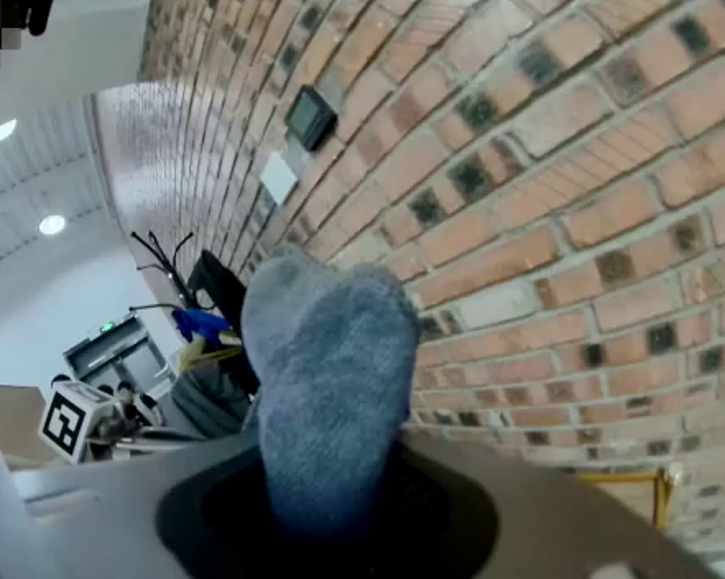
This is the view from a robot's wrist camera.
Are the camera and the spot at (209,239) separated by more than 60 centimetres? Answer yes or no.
Yes
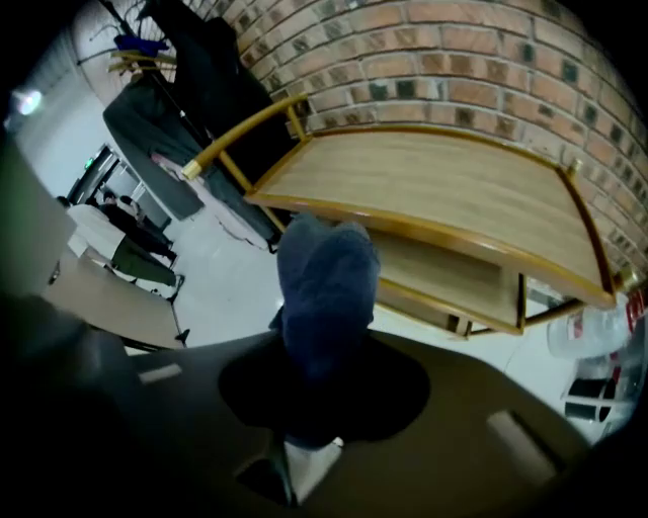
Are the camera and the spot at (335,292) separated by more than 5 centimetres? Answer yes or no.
Yes
